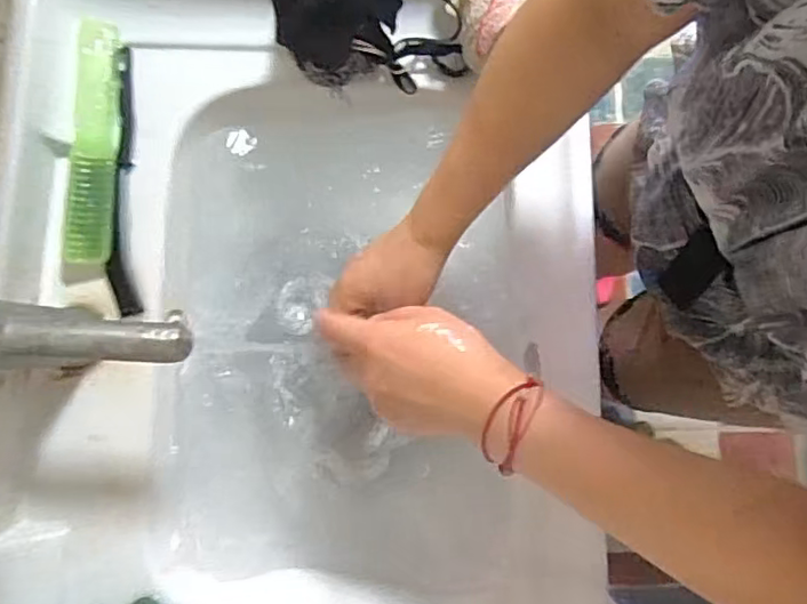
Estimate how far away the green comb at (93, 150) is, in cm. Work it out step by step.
Opposite edges: (105, 23), (85, 281)
Actual size ≈ 21.9 cm
Apparent size = √((105 - 85)² + (281 - 23)²) = 259 px
Focal length ≈ 690 px
Depth = focal length · actual size / apparent size = 690 · 21.9 / 259 = 58.3 cm
